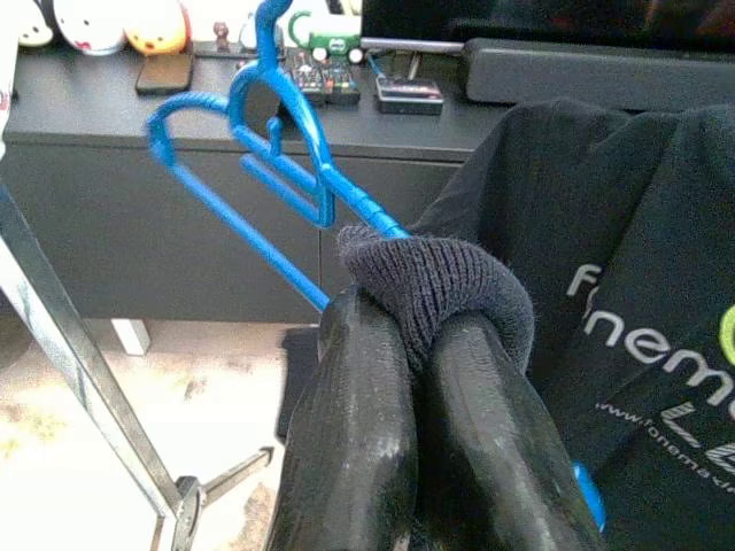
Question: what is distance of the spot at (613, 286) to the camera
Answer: 305 mm

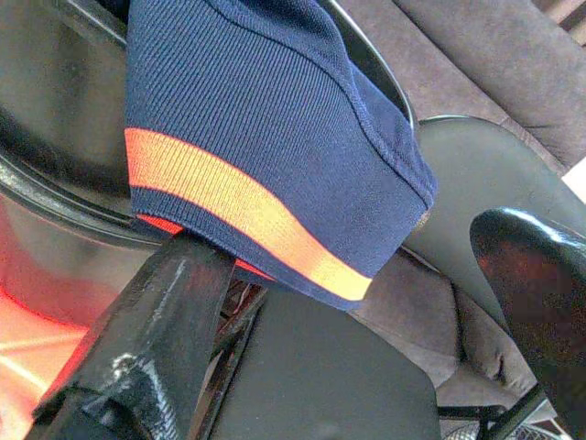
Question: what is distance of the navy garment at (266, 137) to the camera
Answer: 98 mm

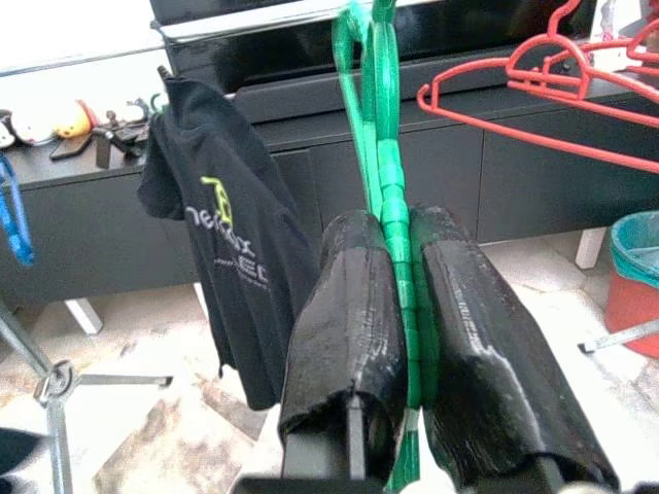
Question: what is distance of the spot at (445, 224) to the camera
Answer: 81 mm

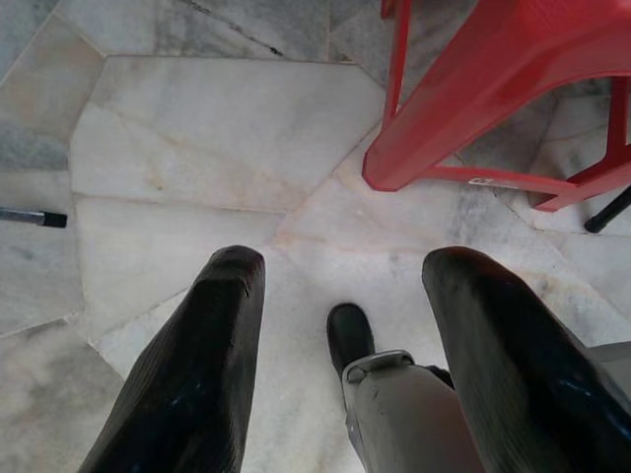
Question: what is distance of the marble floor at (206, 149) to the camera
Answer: 662 mm

